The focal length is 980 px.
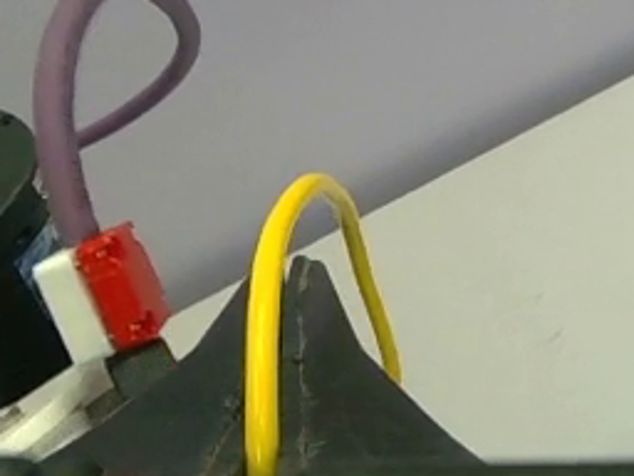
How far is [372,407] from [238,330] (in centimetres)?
2.7

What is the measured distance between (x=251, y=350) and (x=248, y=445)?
0.024 meters

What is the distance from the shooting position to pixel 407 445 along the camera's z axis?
0.081m

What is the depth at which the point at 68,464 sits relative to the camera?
77mm

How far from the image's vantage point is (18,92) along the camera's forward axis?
62.3 cm

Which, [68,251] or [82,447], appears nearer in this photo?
[82,447]

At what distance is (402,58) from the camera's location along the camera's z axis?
0.730 m

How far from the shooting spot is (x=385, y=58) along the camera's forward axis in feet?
2.373

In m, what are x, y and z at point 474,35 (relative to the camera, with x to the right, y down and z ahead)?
(0.121, -0.156, 0.744)

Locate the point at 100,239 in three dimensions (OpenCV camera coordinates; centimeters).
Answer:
(-3.6, 0.0, 16.2)

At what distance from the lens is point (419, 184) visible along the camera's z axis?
2.676ft

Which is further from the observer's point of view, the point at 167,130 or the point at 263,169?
the point at 263,169

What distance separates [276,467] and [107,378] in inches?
3.66

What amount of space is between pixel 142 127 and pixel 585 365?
336 millimetres

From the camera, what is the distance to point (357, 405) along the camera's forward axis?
91 mm

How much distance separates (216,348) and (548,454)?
1.741 ft

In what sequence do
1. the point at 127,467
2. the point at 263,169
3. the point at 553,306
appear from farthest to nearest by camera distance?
the point at 263,169
the point at 553,306
the point at 127,467

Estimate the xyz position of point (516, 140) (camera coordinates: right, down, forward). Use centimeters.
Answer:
(16.2, -8.0, 79.1)

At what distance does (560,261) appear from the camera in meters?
0.699

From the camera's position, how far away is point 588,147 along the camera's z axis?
30.15 inches

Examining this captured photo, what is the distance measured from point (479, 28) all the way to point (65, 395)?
0.629 meters

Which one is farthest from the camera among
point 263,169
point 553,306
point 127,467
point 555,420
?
point 263,169
